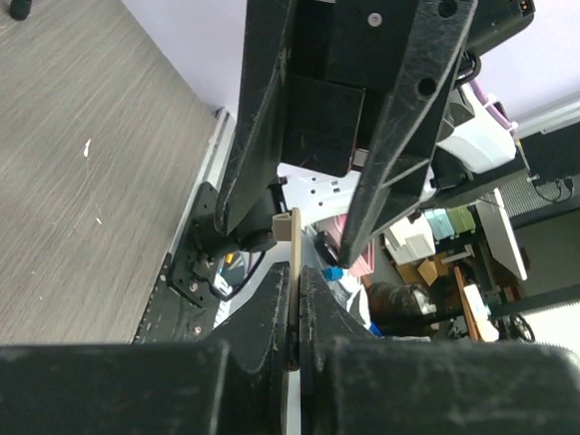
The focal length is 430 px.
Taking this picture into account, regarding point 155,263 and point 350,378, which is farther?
point 155,263

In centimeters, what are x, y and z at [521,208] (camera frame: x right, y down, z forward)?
(242.9, -10.0, 443.8)

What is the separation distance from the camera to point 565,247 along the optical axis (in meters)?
4.157

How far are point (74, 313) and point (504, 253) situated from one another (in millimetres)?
990

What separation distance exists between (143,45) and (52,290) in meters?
0.427

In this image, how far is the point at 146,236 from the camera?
20.99 inches

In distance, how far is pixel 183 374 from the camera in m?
0.033

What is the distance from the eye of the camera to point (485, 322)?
2.682 m

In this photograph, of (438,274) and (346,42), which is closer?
(346,42)

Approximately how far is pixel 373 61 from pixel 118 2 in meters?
0.605

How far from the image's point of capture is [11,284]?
375 millimetres

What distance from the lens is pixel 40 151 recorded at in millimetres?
446

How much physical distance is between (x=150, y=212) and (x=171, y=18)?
0.347 metres

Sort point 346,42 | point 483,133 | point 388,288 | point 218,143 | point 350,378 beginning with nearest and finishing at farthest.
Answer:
point 350,378, point 346,42, point 483,133, point 218,143, point 388,288

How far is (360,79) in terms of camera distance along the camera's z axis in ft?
0.647

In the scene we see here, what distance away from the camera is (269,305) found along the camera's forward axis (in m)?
0.100

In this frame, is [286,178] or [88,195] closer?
[88,195]

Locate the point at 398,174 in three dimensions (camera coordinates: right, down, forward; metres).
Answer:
(0.048, -0.019, 0.189)

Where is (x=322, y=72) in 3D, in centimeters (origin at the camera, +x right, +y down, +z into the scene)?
(1.6, -7.0, 20.6)

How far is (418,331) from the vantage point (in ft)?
10.545

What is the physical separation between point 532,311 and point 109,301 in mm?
4216

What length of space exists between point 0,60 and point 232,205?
41.1cm

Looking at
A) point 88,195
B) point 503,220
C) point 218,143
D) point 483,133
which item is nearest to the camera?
point 483,133
